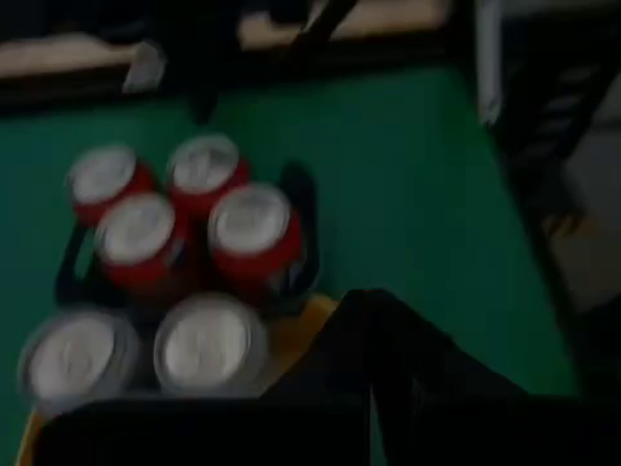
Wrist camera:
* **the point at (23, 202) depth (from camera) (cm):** 48.7
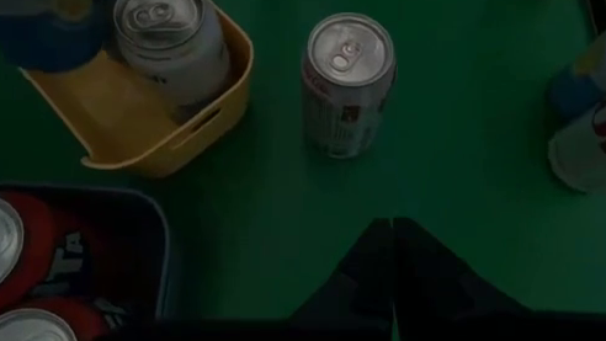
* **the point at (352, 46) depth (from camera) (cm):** 25.8
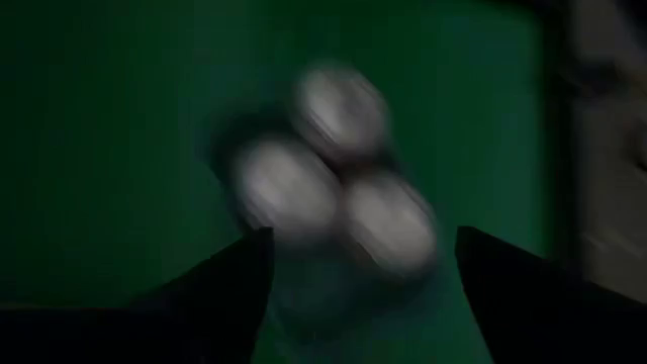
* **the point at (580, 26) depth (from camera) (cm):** 44.7
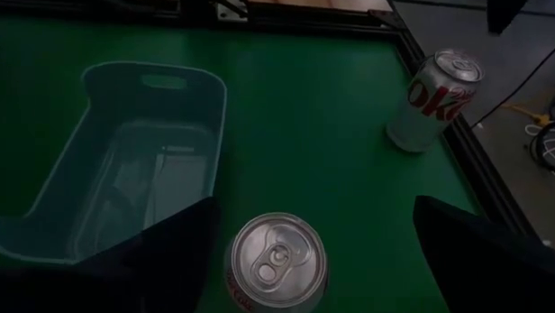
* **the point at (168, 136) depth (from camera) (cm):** 36.3
